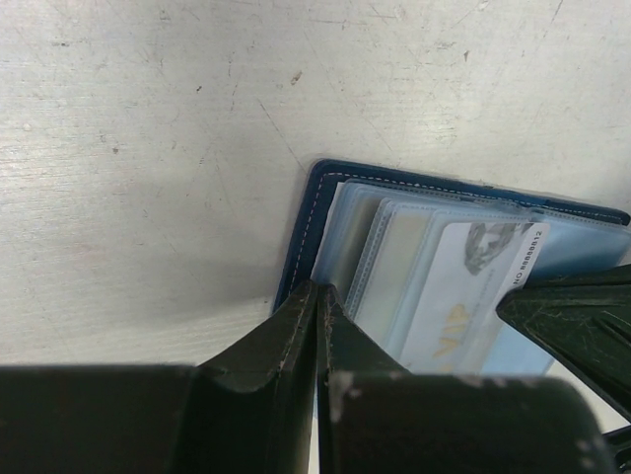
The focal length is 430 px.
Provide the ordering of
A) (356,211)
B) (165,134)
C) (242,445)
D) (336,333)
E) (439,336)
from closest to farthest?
(242,445), (336,333), (165,134), (356,211), (439,336)

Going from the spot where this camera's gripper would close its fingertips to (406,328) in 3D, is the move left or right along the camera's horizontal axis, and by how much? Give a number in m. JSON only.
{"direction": "right", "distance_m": 0.036}

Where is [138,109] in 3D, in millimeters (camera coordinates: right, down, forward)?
(-46, -33, 112)

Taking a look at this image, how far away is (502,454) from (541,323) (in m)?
0.166

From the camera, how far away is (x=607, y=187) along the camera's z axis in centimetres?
18.1

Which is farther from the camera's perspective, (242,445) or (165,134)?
(165,134)

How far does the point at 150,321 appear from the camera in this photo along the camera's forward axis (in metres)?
0.146

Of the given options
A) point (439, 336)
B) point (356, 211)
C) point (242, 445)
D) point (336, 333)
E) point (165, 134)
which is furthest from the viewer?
point (439, 336)

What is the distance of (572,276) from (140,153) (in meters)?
0.170

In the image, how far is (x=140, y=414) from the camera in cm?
3.1

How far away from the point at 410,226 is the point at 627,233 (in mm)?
124

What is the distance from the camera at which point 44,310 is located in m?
0.133

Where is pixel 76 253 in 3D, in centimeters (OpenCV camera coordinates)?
(-7.0, 0.5, 12.7)

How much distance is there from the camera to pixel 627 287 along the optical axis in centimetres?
15.9

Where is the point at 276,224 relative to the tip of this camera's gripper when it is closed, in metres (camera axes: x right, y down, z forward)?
(-0.013, -0.023, -0.008)

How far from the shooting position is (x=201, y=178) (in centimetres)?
12.6

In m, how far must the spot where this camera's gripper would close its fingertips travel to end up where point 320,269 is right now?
0.008

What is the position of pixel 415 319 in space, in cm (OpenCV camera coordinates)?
(4.1, 3.3, 17.1)

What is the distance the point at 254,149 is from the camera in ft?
0.415

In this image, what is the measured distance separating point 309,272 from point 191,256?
40 millimetres

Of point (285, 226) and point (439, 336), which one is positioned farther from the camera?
point (439, 336)

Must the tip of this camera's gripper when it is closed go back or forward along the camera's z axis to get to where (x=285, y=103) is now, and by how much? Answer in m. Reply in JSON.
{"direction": "back", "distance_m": 0.027}

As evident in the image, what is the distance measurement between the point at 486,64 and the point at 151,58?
10.0 cm

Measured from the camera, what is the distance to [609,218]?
0.626 ft

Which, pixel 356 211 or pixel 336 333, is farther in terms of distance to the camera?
pixel 356 211

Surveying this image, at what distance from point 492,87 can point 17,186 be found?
0.470 ft

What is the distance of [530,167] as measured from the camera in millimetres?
162
